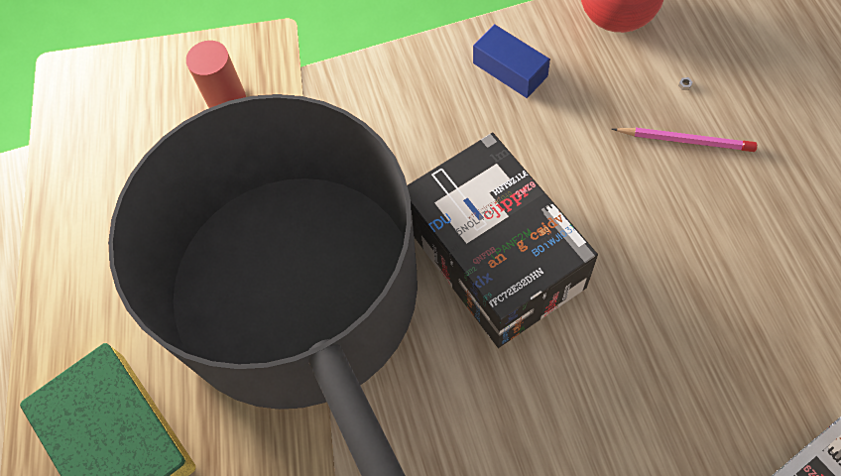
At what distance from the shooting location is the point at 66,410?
580mm

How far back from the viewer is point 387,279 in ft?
2.092

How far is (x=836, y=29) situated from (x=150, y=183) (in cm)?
58.9

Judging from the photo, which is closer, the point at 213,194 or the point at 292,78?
the point at 213,194

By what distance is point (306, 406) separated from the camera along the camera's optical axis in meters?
0.600

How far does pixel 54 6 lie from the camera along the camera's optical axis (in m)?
1.937

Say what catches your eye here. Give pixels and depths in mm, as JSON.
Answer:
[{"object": "pot", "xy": [274, 257], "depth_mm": 651}, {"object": "block", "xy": [511, 60], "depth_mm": 693}]

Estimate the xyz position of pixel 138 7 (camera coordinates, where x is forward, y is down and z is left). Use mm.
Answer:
(1920, -537, 658)

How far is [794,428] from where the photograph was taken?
57.8 centimetres

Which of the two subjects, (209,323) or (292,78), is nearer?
(209,323)

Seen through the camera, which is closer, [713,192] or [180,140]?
[180,140]

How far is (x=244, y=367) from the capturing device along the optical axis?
0.498 m

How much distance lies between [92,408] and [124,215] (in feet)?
0.458

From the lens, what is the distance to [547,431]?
23.10 inches

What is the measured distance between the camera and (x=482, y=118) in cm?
70.2

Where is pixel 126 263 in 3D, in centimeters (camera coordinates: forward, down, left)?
(55.6, 1.7, 19.8)

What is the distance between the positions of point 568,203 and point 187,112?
0.338 meters

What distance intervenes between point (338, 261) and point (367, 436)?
20.8 cm
